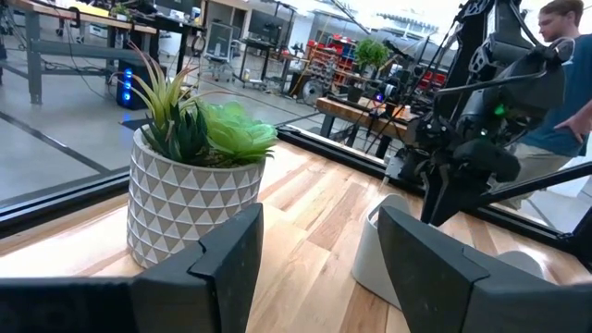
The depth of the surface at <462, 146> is 13.6 inches.
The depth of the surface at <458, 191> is 14.9 inches.
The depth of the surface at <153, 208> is 10.4 inches.
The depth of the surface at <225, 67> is 174.5 inches.
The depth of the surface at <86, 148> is 88.7 inches.
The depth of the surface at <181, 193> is 10.1 inches.
